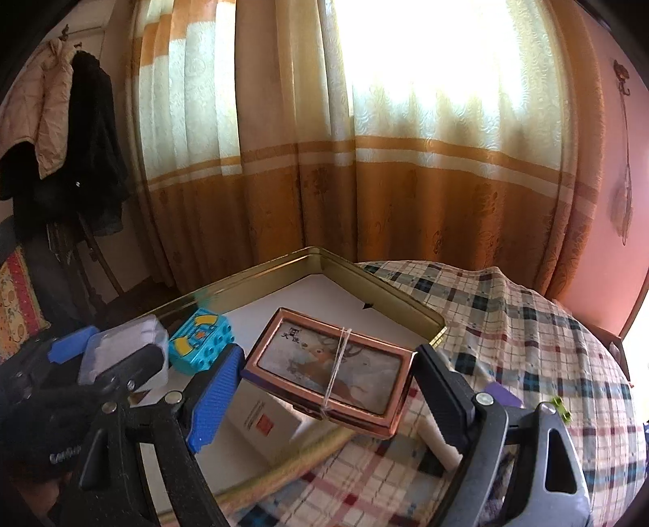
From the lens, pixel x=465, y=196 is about 48.9 cm away.
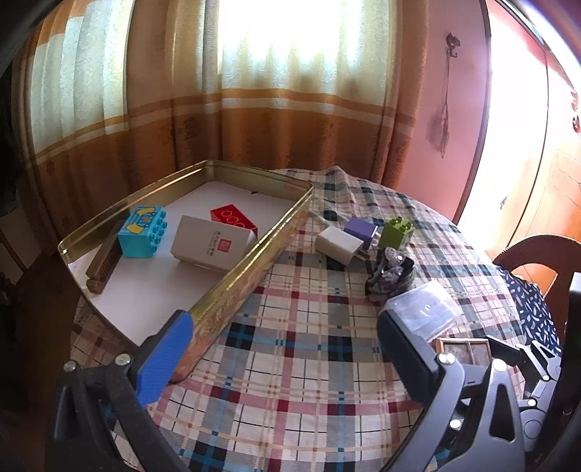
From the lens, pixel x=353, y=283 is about 22.7 cm away.
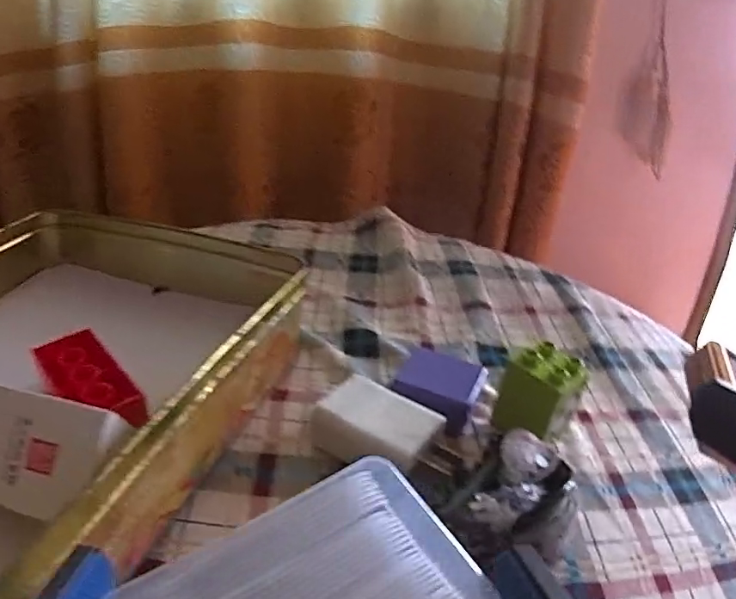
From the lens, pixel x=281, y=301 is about 23.7 cm away.
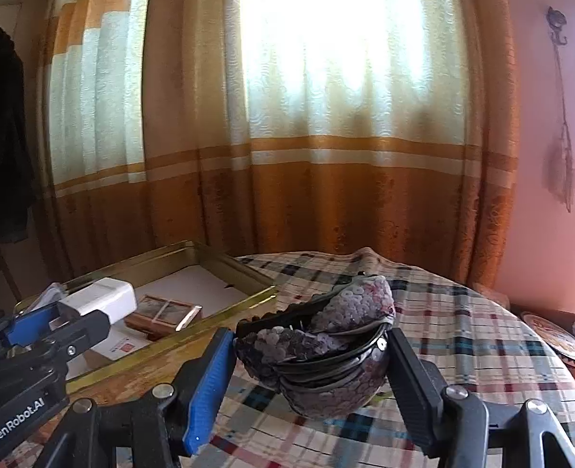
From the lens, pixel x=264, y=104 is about 66.3 cm away.
